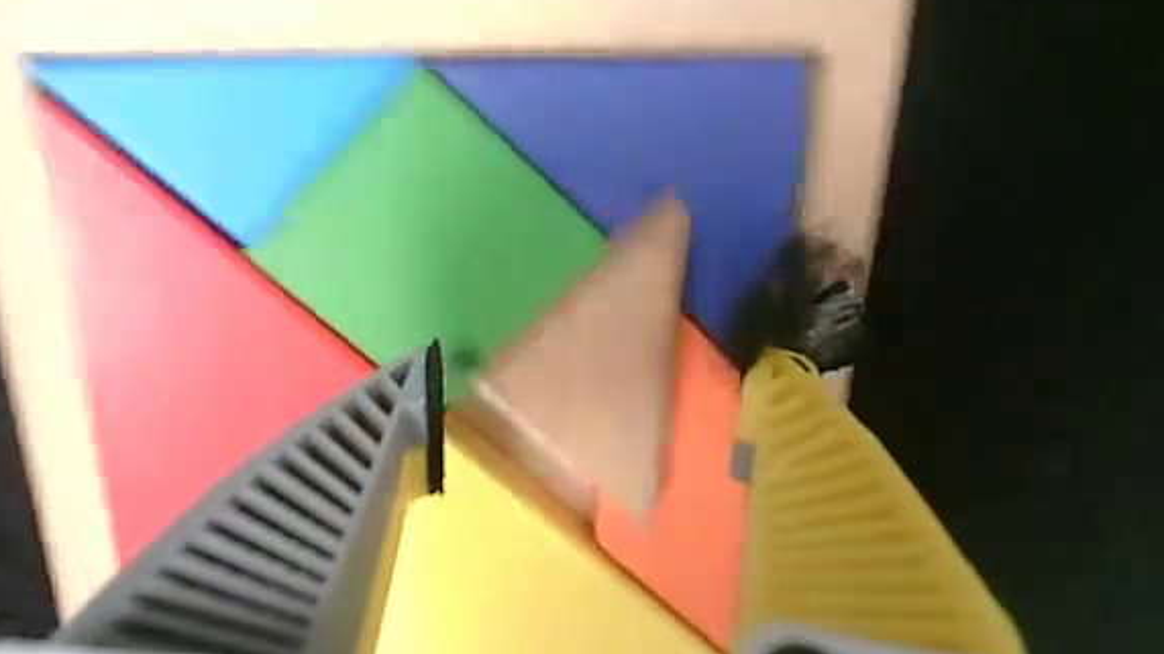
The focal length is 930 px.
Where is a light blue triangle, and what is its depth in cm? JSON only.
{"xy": [237, 131], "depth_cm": 11.8}
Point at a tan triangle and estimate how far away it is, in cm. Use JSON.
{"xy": [573, 400], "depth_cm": 13.6}
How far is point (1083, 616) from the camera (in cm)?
15.9
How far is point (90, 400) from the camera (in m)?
0.132
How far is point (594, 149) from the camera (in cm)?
12.4
